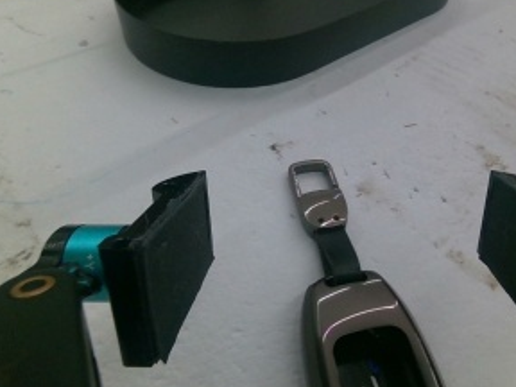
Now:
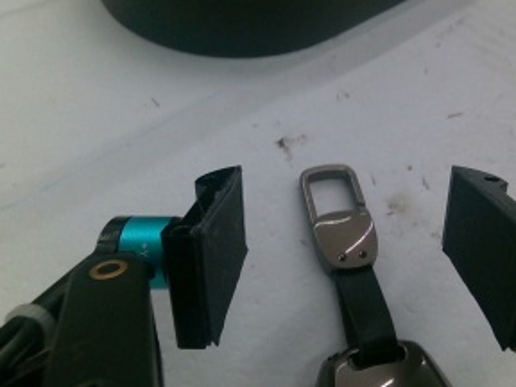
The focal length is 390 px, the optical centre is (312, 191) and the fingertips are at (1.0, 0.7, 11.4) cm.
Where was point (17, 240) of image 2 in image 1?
[72, 217]
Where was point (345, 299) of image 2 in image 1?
[324, 248]
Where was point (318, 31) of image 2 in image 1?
[301, 66]
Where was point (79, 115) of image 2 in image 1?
[115, 130]
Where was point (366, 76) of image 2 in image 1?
[339, 98]
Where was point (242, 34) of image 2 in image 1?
[241, 69]
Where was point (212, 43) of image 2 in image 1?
[217, 77]
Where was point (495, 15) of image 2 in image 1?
[443, 52]
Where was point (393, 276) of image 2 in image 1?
[361, 237]
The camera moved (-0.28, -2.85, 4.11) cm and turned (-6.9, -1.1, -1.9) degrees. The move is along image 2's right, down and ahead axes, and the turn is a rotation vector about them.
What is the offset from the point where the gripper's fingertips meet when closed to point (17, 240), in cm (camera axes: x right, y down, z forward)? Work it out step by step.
Match in image 1: (72, 217)
Lens distortion: small
Corrected for the turn = (72, 217) rotated by (6.9, 1.1, 1.9) degrees = (82, 162)
Disparity in y = 162 - 240 = -78 px
Pixels from centre = 162 - 191 = -29 px
Depth = (focal length * move down - pixels from centre * move ahead) / disparity = (390 * (-2.85) - (-29) * 4.11) / (-78) = (-1111.5 - (-119.19)) / (-78) = -992.31 / (-78) = 12.7 cm
Right of the camera = (x - centre x) * depth / focal length = (17 - 312) * 12.7 / 390 = -9.6 cm
Down from the camera = (y - centre y) * depth / focal length = (240 - 191) * 12.7 / 390 = 1.6 cm
Offset = (right, down, depth) - fingertips = (-9.6, 1.6, 12.7) - (1.0, 0.7, 11.4) = (-10.6, 0.9, 1.3) cm
Between the fingers? no
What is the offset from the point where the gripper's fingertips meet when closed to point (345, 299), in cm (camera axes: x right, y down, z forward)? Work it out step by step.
Match in image 1: (324, 248)
Lens distortion: small
Corrected for the turn = (324, 248) rotated by (6.9, 1.1, 1.9) degrees = (330, 201)
Disparity in y = 201 - 299 = -98 px
Pixels from centre = 201 - 191 = 10 px
Depth = (focal length * move down - pixels from centre * move ahead) / disparity = (390 * (-2.85) - 10 * 4.11) / (-98) = (-1111.5 - 41.1) / (-98) = -1152.6 / (-98) = 11.8 cm
Right of the camera = (x - centre x) * depth / focal length = (345 - 312) * 11.8 / 390 = 1.0 cm
Down from the camera = (y - centre y) * depth / focal length = (299 - 191) * 11.8 / 390 = 3.3 cm
Offset = (right, down, depth) - fingertips = (1.0, 3.3, 11.8) - (1.0, 0.7, 11.4) = (0.0, 2.6, 0.4) cm
Between the fingers? no
